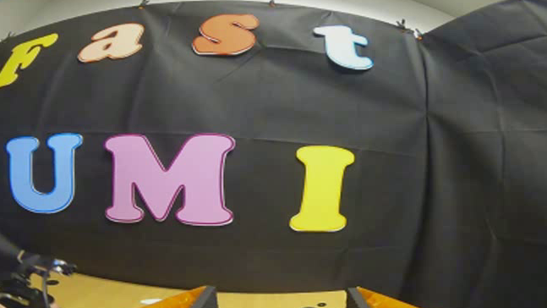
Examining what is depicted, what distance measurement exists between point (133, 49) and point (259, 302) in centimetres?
99.7

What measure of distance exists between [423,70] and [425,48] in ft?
0.412

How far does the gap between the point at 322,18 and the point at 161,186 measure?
0.797 meters

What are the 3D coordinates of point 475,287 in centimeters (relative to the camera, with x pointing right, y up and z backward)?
(61.8, -40.4, -46.6)

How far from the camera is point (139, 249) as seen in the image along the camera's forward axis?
2.077 ft

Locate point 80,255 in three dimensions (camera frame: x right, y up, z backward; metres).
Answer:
(-0.663, -0.334, -0.596)

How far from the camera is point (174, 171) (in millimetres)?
655

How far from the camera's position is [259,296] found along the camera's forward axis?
0.655 metres

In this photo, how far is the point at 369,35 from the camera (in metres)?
0.751

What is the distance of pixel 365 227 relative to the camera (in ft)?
2.331

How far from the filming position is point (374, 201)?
0.716 metres

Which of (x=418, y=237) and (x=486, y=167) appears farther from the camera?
(x=418, y=237)

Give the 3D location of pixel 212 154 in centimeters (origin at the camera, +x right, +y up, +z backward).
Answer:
(-16.0, 0.3, -66.9)

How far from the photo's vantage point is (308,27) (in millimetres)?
729

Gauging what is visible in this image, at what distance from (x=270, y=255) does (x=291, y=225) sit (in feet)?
0.378

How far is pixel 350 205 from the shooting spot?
70.8 cm

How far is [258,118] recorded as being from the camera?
27.16 inches

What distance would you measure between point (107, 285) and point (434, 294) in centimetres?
112.2

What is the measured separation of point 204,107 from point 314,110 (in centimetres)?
30.4
